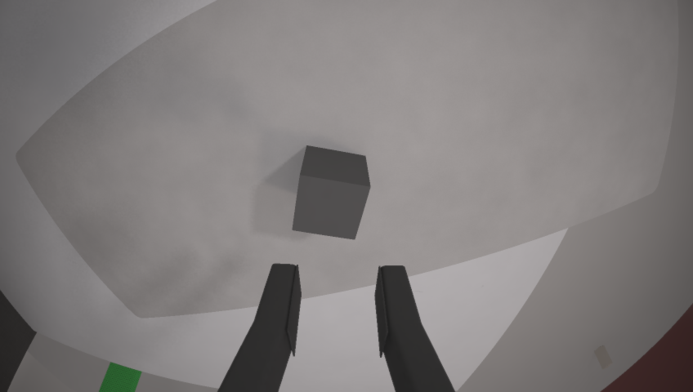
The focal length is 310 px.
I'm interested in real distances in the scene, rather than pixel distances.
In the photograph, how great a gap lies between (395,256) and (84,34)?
0.299m

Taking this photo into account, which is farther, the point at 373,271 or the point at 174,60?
the point at 373,271

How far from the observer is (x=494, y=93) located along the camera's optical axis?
17.8cm

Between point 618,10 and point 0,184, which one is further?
point 0,184

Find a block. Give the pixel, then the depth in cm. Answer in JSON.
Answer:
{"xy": [331, 193], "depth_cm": 17.1}

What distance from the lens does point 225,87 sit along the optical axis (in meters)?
0.174

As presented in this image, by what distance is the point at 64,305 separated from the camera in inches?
12.71

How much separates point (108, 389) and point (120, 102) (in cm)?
171.5

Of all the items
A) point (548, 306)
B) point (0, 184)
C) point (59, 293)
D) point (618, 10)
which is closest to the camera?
point (618, 10)

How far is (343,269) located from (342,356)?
0.538ft

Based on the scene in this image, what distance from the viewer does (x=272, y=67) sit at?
0.553ft

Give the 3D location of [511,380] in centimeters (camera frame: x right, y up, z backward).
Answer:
(136.2, -152.4, -199.7)

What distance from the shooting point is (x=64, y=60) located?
148 mm

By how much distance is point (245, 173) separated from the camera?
0.208 meters

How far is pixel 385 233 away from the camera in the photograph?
239 mm

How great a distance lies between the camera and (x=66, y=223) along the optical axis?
23.2 cm

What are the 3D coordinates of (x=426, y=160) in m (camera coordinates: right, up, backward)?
(0.054, 0.024, -0.205)

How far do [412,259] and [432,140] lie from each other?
0.108 meters
